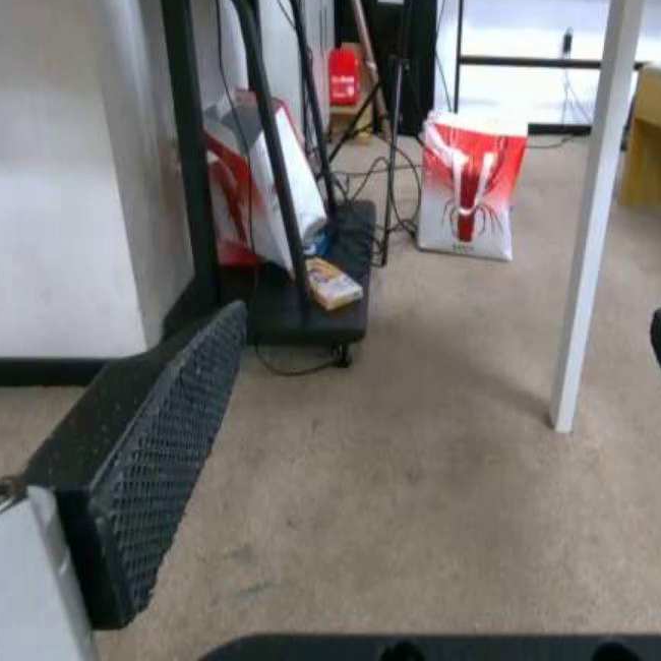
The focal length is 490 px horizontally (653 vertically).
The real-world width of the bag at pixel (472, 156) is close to 26.5 cm.
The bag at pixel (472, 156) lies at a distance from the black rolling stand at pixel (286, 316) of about 66.4 cm.
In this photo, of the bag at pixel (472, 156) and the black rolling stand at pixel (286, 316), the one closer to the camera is the black rolling stand.
